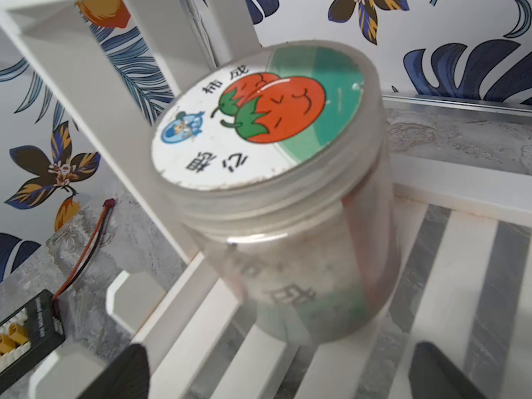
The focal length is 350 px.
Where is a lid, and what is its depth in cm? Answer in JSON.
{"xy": [265, 112], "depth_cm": 11.6}
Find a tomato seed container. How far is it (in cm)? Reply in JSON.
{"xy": [269, 143], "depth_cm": 10.5}
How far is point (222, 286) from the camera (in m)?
0.179
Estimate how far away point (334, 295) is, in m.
0.130
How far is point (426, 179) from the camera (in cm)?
17.7
